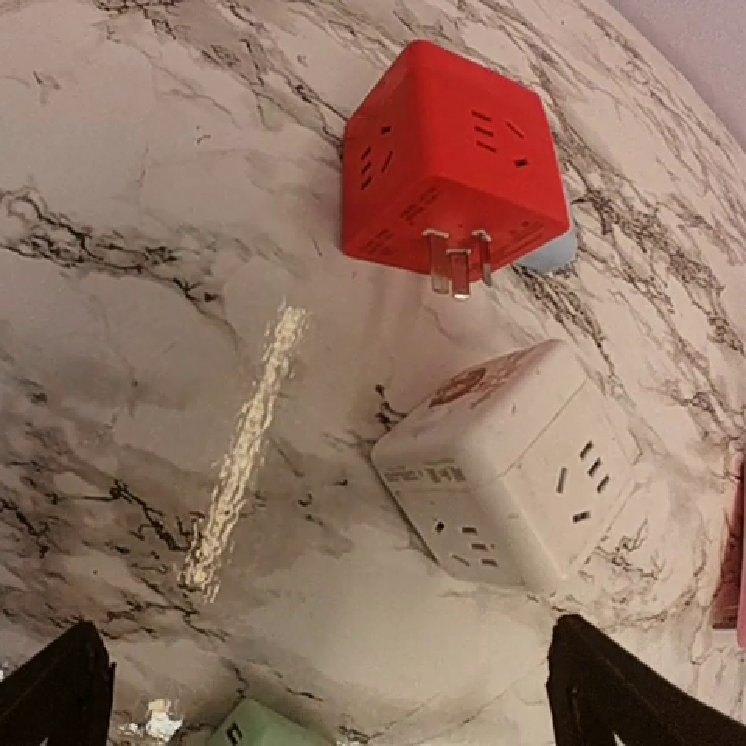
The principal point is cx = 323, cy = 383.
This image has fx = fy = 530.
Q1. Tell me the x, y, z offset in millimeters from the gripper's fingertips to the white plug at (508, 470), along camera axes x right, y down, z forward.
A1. (46, -31, 33)

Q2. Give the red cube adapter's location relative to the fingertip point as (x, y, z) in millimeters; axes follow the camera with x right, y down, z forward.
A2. (36, -109, 44)

